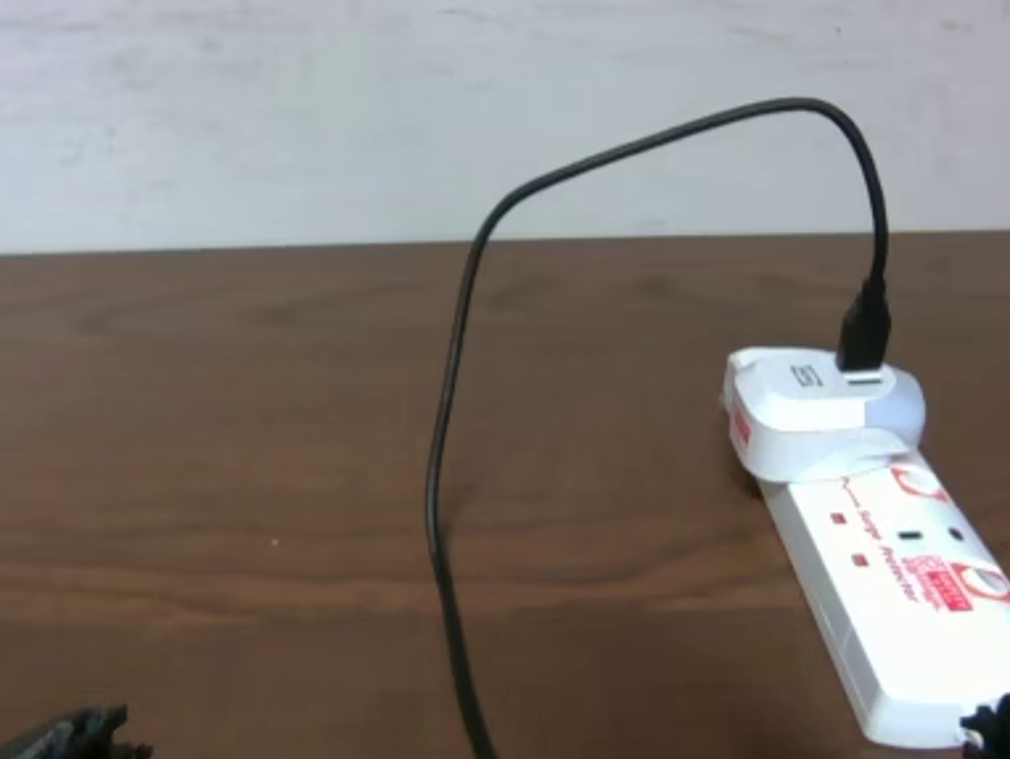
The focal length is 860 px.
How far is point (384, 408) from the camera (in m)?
0.418
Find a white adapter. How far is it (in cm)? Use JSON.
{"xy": [937, 638], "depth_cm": 25.9}
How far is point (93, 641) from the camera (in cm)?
30.2
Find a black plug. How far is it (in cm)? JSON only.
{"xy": [865, 329], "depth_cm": 31.8}
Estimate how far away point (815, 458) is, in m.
0.315
